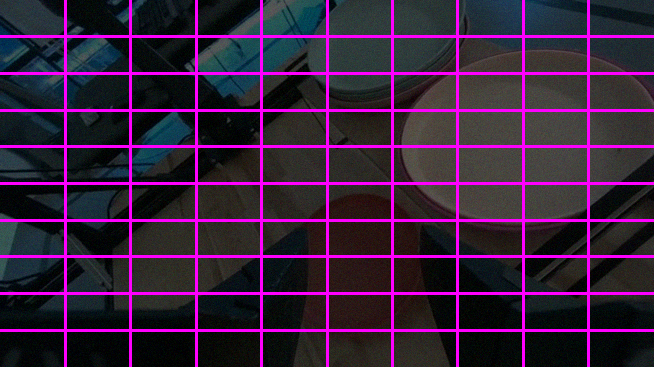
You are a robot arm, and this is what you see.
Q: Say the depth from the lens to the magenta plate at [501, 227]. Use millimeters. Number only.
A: 235
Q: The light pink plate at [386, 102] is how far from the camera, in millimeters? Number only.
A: 362
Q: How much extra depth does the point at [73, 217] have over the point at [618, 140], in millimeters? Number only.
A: 439
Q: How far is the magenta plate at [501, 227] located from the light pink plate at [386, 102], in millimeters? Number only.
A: 185
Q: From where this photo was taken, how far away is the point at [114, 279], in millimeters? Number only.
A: 664
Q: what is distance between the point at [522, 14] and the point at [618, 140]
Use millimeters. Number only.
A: 2046
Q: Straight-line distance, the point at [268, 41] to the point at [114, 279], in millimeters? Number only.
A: 2600
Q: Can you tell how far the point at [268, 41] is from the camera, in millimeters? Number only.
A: 2840
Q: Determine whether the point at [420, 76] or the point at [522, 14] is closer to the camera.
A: point at [420, 76]
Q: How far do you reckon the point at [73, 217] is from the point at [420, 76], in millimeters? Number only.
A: 736
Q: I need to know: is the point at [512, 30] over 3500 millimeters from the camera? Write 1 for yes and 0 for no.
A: 0
